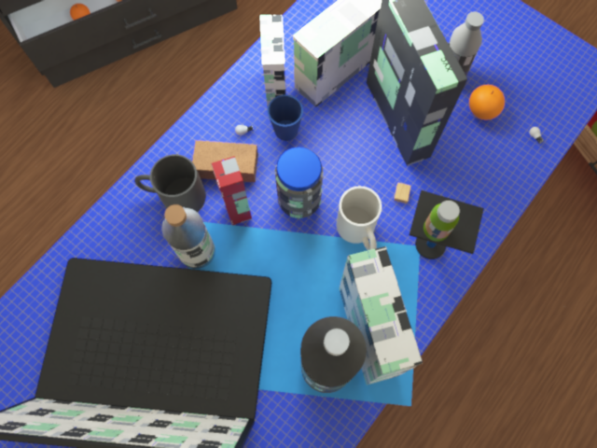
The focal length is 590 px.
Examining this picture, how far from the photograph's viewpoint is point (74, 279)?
1.046 metres

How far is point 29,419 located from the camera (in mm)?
842

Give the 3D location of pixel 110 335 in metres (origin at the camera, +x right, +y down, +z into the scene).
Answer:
(-0.315, 0.188, 1.013)

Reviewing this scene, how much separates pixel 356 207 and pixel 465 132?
271mm

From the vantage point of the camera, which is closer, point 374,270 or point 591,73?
point 374,270

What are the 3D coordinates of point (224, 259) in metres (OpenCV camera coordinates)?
(-0.132, 0.063, 1.068)

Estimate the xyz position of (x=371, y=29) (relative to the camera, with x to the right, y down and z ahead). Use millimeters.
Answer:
(135, -358, 1085)

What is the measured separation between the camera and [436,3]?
1.249 metres

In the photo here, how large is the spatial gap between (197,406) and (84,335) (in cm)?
22.6

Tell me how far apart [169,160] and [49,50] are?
1.123m

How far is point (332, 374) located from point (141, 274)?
44.2cm

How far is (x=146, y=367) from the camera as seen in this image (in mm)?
996

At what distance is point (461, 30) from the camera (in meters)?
1.051

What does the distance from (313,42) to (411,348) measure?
0.545 metres

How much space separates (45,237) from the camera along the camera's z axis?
1.964 meters

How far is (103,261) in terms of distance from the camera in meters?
1.056

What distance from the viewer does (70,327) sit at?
40.14 inches

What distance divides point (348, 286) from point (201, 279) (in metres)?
0.279

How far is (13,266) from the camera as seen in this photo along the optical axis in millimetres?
1933
